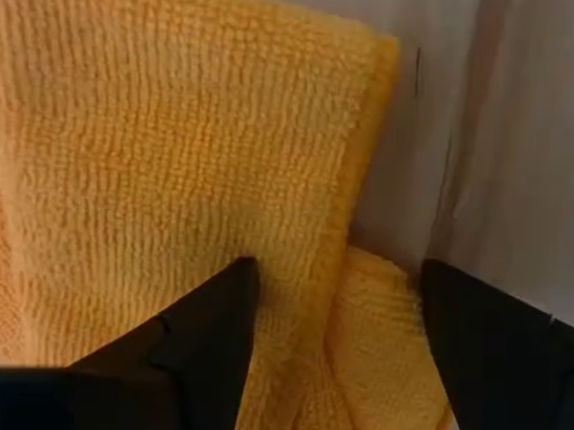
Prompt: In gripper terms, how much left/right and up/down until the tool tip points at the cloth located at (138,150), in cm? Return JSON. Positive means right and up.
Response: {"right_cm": -4.6, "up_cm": 3.3}

